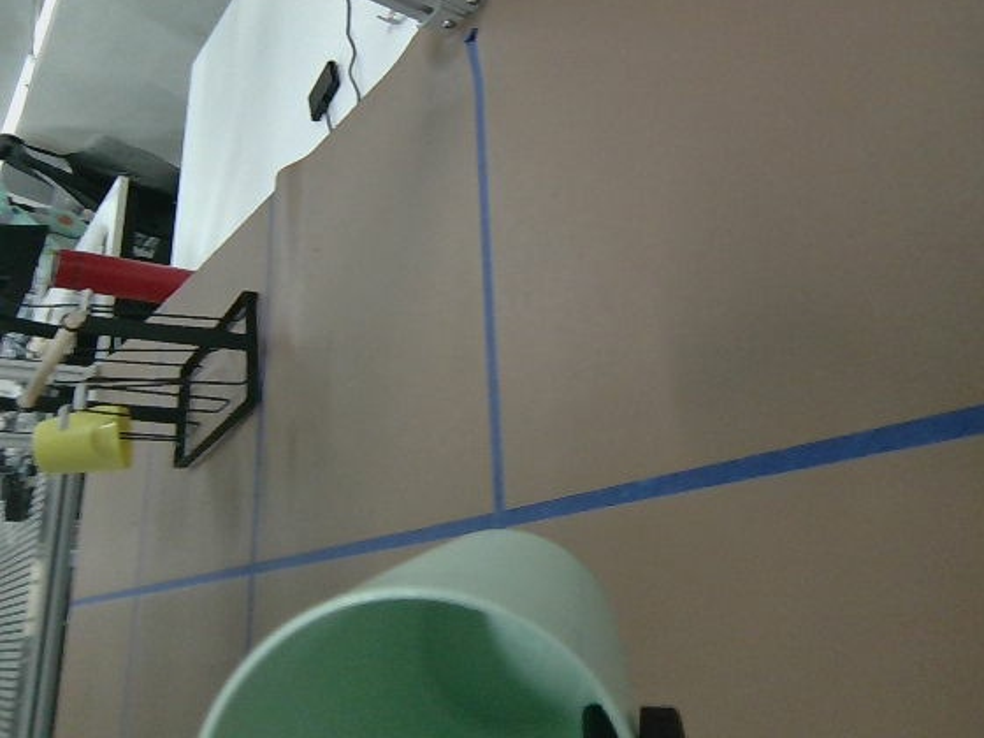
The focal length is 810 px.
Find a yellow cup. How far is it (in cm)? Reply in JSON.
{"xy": [83, 447], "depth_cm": 85.6}
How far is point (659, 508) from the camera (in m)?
0.40
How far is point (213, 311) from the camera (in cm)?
100.3
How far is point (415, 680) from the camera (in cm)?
20.3
